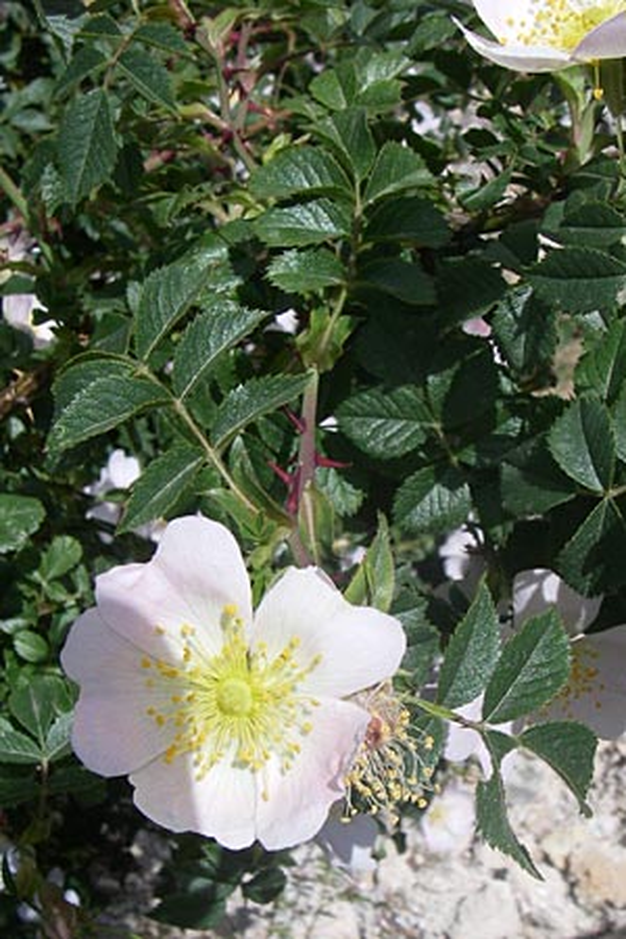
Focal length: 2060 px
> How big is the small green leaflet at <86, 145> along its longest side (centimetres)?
2.0 cm
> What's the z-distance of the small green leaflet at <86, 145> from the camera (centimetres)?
36.2 cm
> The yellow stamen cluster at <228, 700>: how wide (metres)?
0.027 m
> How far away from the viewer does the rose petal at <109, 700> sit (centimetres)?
31.9 cm
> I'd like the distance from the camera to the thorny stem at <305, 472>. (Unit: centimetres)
33.3 cm
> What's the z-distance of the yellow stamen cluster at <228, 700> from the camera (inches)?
12.9 in
